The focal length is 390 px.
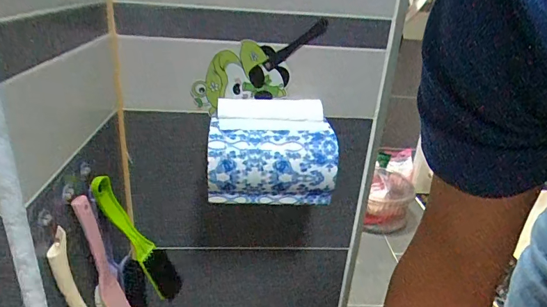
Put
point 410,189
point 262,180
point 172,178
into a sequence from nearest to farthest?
point 262,180, point 172,178, point 410,189

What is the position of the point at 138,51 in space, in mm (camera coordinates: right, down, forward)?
(-238, -180, 680)

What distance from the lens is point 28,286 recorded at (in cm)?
40.7

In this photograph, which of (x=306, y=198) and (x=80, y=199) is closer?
(x=80, y=199)

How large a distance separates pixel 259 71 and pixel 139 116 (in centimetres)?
23.2

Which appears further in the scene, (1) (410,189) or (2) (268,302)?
(1) (410,189)

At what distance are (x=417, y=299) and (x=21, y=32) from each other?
0.697m

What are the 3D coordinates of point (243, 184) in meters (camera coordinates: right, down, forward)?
(-0.048, 0.050, 0.620)

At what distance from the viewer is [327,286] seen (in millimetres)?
925

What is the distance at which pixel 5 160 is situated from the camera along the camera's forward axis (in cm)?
34.7

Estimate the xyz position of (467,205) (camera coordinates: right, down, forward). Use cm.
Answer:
(18.6, 5.0, 37.2)

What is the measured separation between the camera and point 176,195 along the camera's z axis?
82.4 cm

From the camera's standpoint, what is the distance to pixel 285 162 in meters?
0.612

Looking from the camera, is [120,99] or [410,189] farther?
[410,189]

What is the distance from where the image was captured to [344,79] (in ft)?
2.292

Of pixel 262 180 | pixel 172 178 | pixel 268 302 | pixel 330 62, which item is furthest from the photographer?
pixel 268 302

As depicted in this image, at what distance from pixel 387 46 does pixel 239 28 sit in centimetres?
27.7

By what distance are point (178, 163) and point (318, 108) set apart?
11.85 inches

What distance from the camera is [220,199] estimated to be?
640mm

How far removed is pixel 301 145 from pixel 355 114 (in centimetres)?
16.3

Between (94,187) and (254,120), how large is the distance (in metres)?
0.277

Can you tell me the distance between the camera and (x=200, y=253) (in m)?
0.823

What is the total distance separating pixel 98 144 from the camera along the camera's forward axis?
72.3 centimetres
